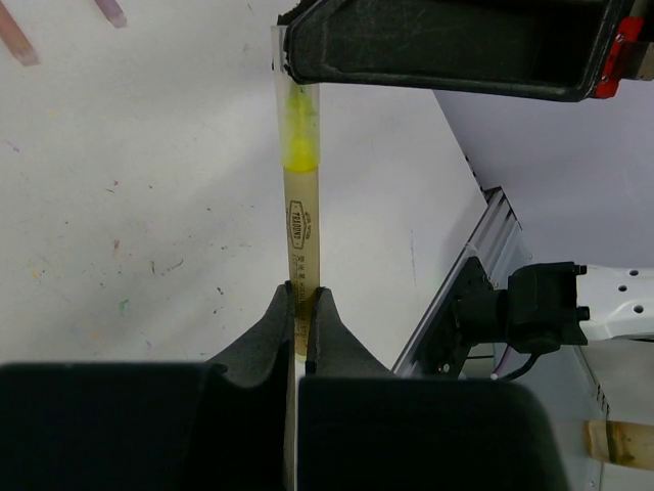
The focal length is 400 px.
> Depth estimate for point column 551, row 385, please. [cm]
67.8 cm.
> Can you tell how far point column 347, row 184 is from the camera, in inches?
16.7 in.
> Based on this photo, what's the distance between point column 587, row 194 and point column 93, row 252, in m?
0.662 m.
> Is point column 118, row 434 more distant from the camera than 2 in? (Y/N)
N.
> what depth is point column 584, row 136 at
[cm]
56.7 cm.
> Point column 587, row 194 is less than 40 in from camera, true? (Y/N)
Y.
